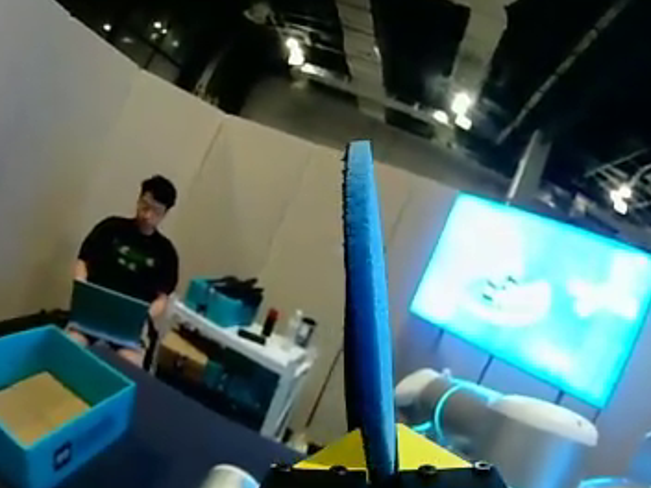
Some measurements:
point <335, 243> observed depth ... 2.46 meters
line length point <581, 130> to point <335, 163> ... 4.04 meters
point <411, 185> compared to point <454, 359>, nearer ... Point <454, 359>
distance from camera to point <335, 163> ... 2.55 meters
